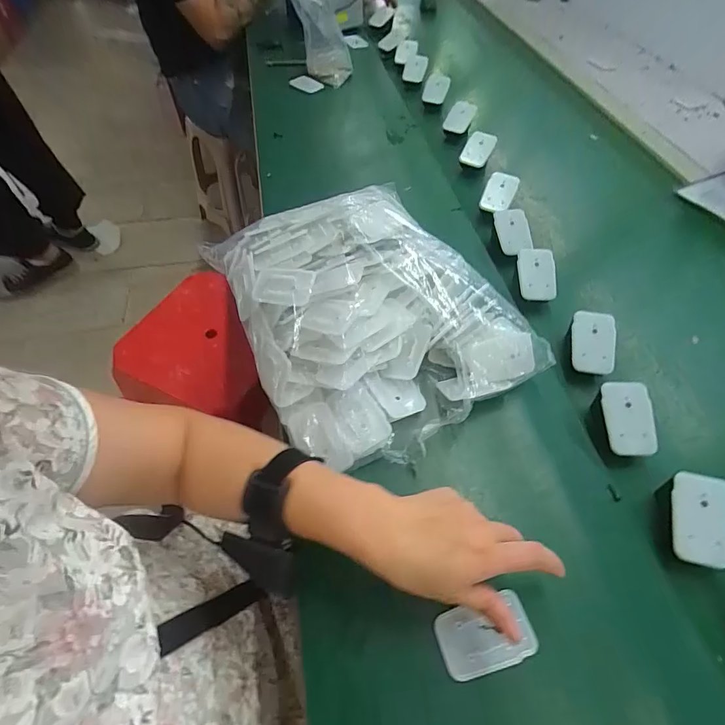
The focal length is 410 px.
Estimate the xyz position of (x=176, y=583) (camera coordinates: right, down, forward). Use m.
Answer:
(-0.172, 0.204, 0.377)

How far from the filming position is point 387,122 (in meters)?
0.771

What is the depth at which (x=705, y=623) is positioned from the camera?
320 mm

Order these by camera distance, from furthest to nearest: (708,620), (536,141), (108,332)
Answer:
1. (108,332)
2. (536,141)
3. (708,620)

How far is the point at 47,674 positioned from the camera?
0.184 m

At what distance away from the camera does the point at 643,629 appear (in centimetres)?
31.7

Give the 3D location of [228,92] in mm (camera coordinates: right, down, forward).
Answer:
(-338, -678, 1029)

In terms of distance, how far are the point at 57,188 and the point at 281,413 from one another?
1.246 metres

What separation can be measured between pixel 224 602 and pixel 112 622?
190 millimetres

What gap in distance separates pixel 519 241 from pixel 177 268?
4.128 ft

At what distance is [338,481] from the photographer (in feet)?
0.999

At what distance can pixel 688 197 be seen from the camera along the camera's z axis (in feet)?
2.006

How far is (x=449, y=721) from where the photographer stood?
0.946 ft

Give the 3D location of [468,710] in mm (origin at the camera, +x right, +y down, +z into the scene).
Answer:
(76, 248, 292)

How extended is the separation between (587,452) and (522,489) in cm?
7.8

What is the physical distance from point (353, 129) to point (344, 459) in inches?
26.85

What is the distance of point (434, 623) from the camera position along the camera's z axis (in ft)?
1.034

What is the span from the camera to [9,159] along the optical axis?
1075 millimetres

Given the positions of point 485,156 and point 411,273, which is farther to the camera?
point 485,156

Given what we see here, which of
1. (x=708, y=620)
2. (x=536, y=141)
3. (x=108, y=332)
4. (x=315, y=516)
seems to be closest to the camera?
(x=315, y=516)

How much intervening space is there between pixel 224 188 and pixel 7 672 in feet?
4.882

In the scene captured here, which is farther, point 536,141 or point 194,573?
point 536,141

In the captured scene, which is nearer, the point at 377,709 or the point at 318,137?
the point at 377,709
